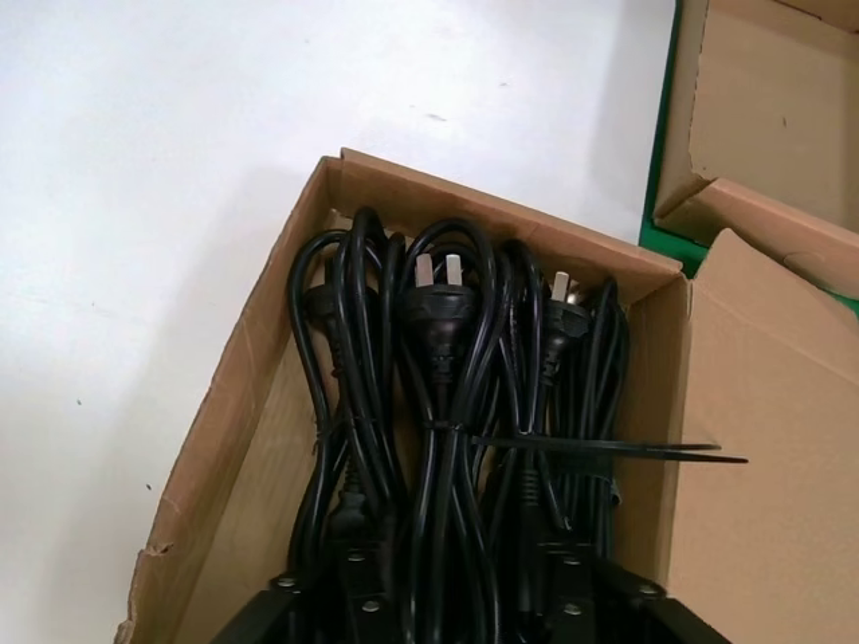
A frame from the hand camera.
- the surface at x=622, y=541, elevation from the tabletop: 3.0 cm.
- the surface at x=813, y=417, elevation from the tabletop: 2.0 cm.
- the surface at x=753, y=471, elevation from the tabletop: 3.6 cm.
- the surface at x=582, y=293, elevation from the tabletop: 2.1 cm.
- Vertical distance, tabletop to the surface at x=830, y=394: 1.6 cm.
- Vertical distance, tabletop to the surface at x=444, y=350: 5.5 cm.
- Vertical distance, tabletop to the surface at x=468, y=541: 5.1 cm.
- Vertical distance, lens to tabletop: 27.0 cm.
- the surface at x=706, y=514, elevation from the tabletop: 4.6 cm.
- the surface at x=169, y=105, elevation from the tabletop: 0.0 cm.
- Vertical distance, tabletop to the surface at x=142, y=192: 0.0 cm.
